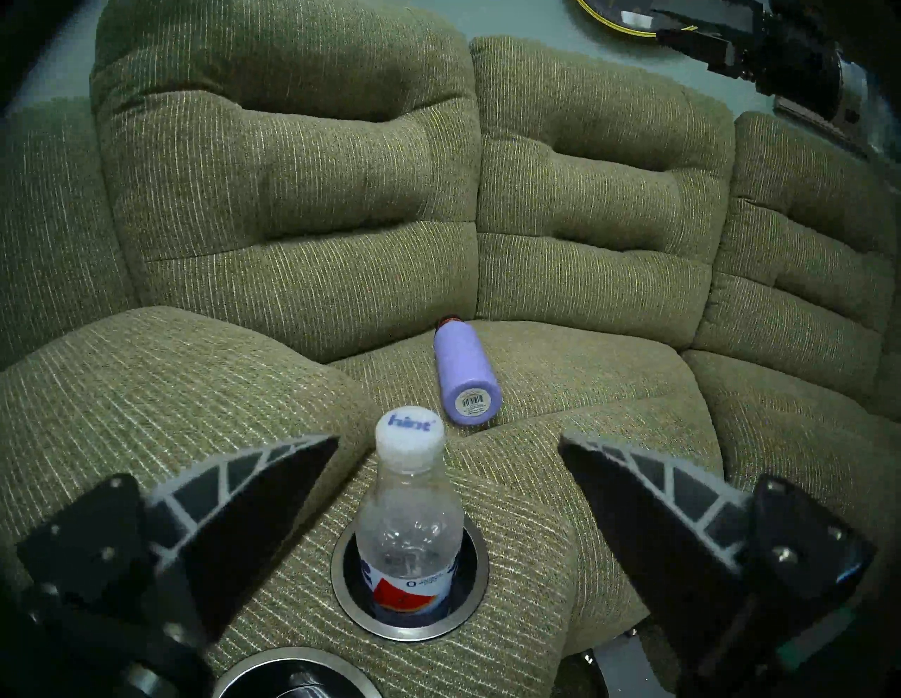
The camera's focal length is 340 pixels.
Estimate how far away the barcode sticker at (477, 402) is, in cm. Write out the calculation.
Real size ≈ 4.6 cm
Opposite edges: (454, 402), (491, 402)
Size in pixels = 491 - 454 = 37 px
Depth = focal length · real size / size in pixels = 340 · 4.6 / 37 = 42.3 cm
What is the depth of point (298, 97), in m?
0.486
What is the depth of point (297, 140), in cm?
46.8
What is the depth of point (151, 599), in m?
0.042
